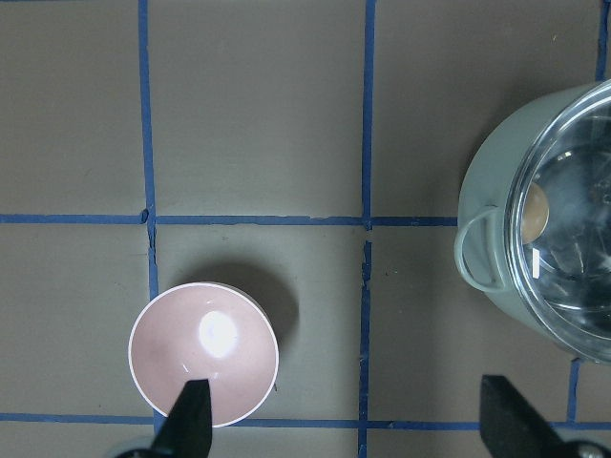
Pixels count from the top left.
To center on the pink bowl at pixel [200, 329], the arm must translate left.
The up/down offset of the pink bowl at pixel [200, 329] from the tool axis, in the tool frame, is 3.6 inches down.
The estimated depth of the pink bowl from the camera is 19.6 inches.
